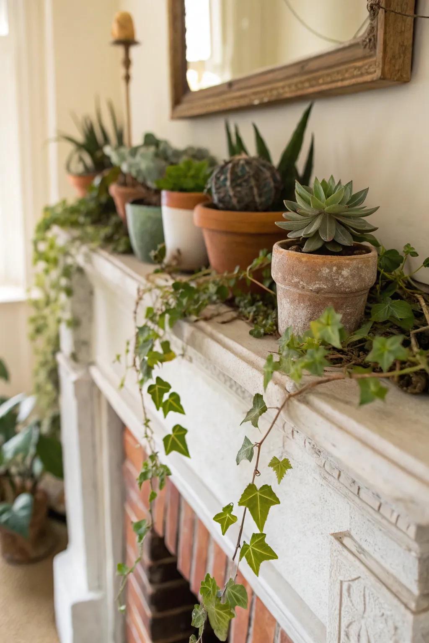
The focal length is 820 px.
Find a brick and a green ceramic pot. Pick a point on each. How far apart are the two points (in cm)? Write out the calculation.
Brick: pixel (185, 539), depth ≈ 150.8 cm
Green ceramic pot: pixel (144, 228), depth ≈ 140.4 cm
Gap across the image ≈ 56.4 cm
Depth gap = 150.8 - 140.4 = 10.4 cm
Total distance = √(gap across the image² + depth gap²) = √(56.4² + 10.4²) = 57.4 cm
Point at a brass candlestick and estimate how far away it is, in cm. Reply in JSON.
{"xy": [127, 80], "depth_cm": 192.0}
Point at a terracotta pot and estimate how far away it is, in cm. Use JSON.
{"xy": [320, 285], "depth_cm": 95.9}
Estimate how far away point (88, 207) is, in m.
1.765
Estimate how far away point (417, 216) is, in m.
1.102
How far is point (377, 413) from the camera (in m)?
0.891
